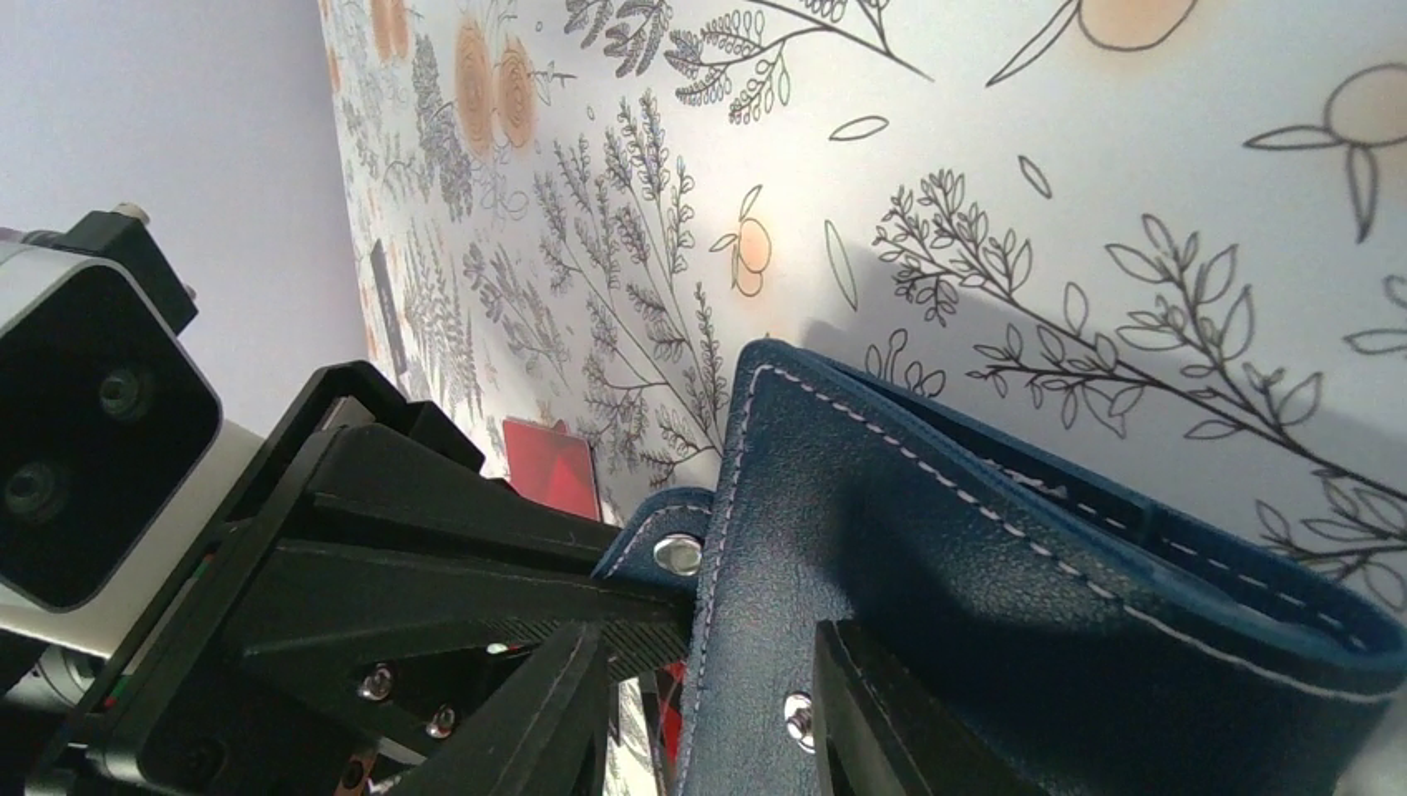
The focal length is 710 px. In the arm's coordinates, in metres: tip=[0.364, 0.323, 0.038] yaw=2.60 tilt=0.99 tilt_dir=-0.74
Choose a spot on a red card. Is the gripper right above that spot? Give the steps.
Red card: at (550, 455)
Where the gripper would land: (790, 628)
Error right in the image ~ -0.149 m
Error up in the image ~ -0.022 m (measured parallel to the ground, though from here the point appears above the landing spot)
Image right, in the arm's axes = (cos(yaw), sin(yaw)) = (cos(2.60), sin(2.60)) = (-0.857, 0.516)
Image up, in the arm's axes = (-sin(yaw), cos(yaw)) = (-0.516, -0.857)
Move = error right * image right + error up * image up = -0.149 * (-0.857, 0.516) + (-0.022) * (-0.516, -0.857) = (0.139, -0.058) m
Target = tip + move = (0.364, 0.323) + (0.139, -0.058) = (0.503, 0.265) m
Distance to move = sqrt(0.139**2 + (-0.058)**2) = 0.151 m
Lined up (within 0.02 m)? 0.151 >= 0.02, so no
